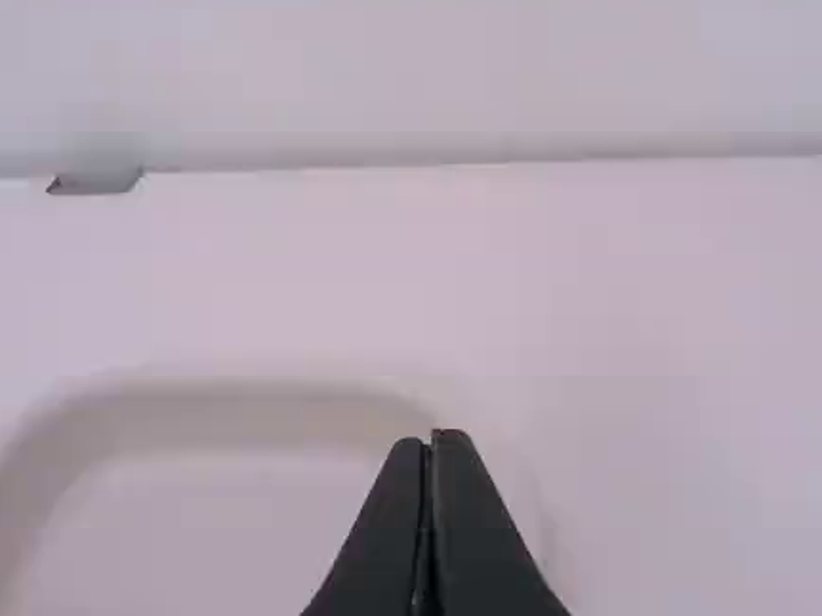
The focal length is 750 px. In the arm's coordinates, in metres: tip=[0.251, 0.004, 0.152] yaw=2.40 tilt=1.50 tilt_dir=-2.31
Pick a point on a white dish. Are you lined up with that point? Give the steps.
White dish: at (161, 481)
Going straight down, the gripper lands: below the image
Gap right in the image ≈ -0.121 m
Gap up in the image ≈ 0.157 m
Image right, in the arm's axes = (cos(yaw), sin(yaw)) = (cos(2.40), sin(2.40)) = (-0.737, 0.675)
Image up, in the arm's axes = (-sin(yaw), cos(yaw)) = (-0.675, -0.737)
Move = gap right × image right + gap up × image up = -0.121 × (-0.737, 0.675) + 0.157 × (-0.675, -0.737) = (-0.017, -0.197) m
Target = tip + move = (0.251, 0.004) + (-0.017, -0.197) = (0.234, -0.193) m
Distance to move = √((-0.017)² + (-0.197)²) = 0.198 m
Lined up (within 0.02 m)? 0.198 ≥ 0.02, so no
